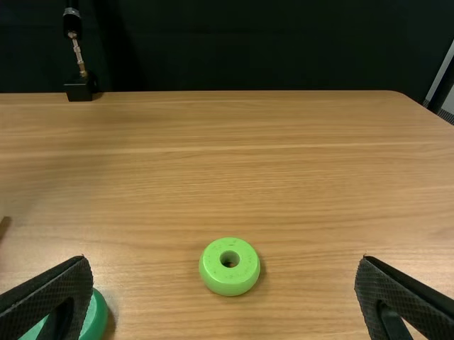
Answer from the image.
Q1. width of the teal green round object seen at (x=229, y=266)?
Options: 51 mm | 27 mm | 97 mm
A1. 51 mm

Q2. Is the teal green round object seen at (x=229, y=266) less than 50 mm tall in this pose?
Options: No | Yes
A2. Yes

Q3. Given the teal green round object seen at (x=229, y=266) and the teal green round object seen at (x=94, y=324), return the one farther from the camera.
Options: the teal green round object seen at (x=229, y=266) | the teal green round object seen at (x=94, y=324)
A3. the teal green round object seen at (x=229, y=266)

